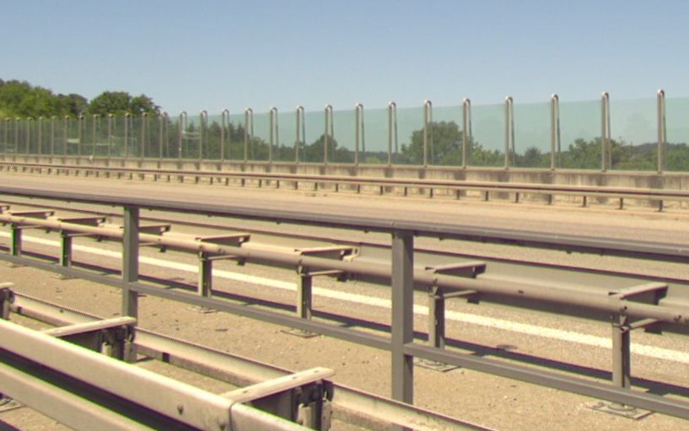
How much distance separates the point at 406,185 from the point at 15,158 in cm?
4015

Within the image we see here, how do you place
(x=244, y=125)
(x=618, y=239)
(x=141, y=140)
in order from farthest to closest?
(x=141, y=140) > (x=244, y=125) > (x=618, y=239)

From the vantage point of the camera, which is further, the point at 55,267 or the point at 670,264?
the point at 670,264

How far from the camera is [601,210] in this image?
25155mm

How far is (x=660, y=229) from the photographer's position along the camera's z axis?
19.2 metres

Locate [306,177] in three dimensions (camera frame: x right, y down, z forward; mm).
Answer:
(-1580, -1648, 37476)

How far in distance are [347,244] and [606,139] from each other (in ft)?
46.4

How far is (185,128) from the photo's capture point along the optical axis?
45717mm

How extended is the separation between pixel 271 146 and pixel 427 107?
10.1 meters

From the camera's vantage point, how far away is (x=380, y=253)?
13152mm

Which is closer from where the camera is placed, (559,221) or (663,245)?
(663,245)

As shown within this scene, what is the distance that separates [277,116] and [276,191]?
3.66 m

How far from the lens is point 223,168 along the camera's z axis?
139 ft

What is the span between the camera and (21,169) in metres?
58.3

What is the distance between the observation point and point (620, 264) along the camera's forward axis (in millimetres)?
11960

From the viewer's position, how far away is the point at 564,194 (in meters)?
25.7

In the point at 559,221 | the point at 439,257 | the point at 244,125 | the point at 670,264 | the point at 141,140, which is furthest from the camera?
the point at 141,140

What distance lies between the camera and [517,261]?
40.2 ft

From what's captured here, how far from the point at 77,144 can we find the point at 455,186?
3270cm

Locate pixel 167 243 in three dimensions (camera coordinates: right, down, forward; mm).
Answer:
(-1495, 216, 7613)

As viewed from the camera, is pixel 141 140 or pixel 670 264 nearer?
pixel 670 264

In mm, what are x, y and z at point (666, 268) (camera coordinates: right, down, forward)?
(4511, 752, 11448)

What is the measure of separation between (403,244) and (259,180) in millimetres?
23702
